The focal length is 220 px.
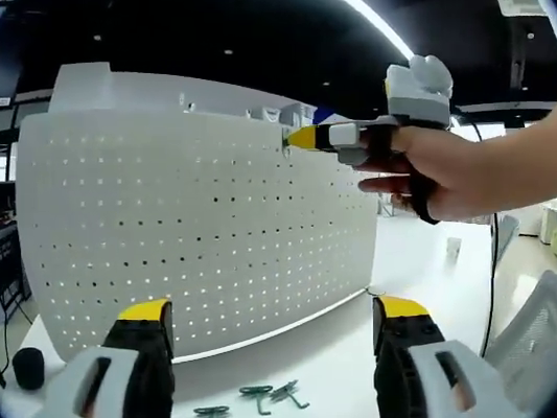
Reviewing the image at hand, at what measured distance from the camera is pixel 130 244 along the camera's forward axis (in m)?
0.226

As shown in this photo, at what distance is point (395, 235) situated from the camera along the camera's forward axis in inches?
45.91

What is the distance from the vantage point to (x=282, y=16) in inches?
64.68

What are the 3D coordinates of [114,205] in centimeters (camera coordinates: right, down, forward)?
(-19.5, -0.2, 21.1)

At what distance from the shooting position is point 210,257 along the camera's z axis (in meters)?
0.291

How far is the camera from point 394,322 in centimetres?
8.0

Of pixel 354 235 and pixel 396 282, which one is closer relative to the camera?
pixel 354 235

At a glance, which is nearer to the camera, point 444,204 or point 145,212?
point 444,204

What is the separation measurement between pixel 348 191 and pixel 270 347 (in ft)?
1.134

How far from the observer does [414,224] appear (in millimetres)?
1511

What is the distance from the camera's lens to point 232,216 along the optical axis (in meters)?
0.309

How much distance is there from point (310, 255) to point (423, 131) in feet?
0.995

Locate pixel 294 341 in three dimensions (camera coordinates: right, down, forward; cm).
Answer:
(3.0, 24.0, 35.0)

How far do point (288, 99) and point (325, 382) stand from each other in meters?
3.751

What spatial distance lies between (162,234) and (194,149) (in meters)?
0.117

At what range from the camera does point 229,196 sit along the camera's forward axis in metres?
0.301

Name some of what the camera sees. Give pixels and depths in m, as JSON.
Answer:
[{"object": "pegboard", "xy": [194, 226], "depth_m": 0.275}]

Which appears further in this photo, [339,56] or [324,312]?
[339,56]
